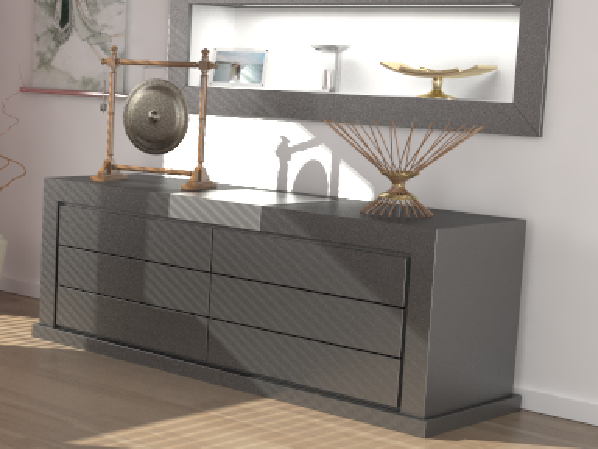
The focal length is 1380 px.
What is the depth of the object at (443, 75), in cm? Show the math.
Endpoints: (381, 65), (495, 68)
Real span ≈ 38.9 cm
Apparent span = √((495 − 381)² + (68 − 65)²) = 114 px
Depth = focal length × real span ÷ apparent span = 1380 × 38.9 ÷ 114 = 470.9 cm
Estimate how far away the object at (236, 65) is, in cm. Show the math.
Endpoints: (214, 70), (264, 70)
Real span ≈ 19.2 cm
Apparent span = 264 − 214 = 50 px
Depth = focal length × real span ÷ apparent span = 1380 × 19.2 ÷ 50 = 529.9 cm
